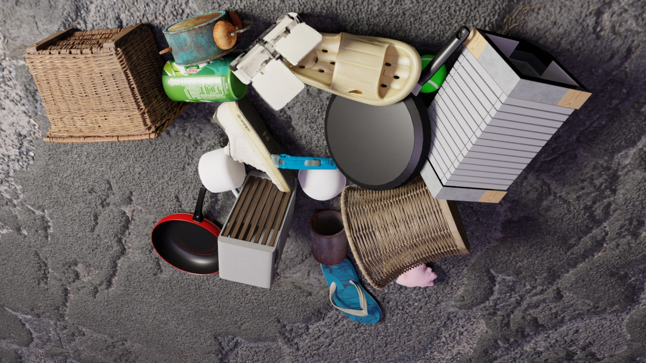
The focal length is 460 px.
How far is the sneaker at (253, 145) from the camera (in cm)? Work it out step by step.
Edge pixels: (223, 102), (285, 192)
True span parallel to the image plane: about 23.0 cm
Span in the image = sqrt((285 - 223)^2 + (192 - 102)^2) = 109 px
Distance from the camera = focal length * true span / span in the image = 460 * 23.0 / 109 = 97.1 cm
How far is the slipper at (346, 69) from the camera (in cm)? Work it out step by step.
Edge pixels: (290, 65), (409, 94)
True span parallel to the image plane: about 20.6 cm
Span in the image = sqrt((409 - 290)^2 + (94 - 65)^2) = 122 px
Distance from the camera = focal length * true span / span in the image = 460 * 20.6 / 122 = 77.7 cm
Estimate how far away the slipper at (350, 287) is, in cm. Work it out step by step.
Edge pixels: (329, 265), (368, 324)
True span parallel to the image plane: about 19.1 cm
Span in the image = sqrt((368 - 329)^2 + (324 - 265)^2) = 71 px
Distance from the camera = focal length * true span / span in the image = 460 * 19.1 / 71 = 123.7 cm
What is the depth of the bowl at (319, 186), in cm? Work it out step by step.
Edge pixels: (300, 185), (346, 183)
True span parallel to the image plane: about 10.3 cm
Span in the image = sqrt((346 - 300)^2 + (185 - 183)^2) = 46 px
Distance from the camera = focal length * true span / span in the image = 460 * 10.3 / 46 = 103.0 cm
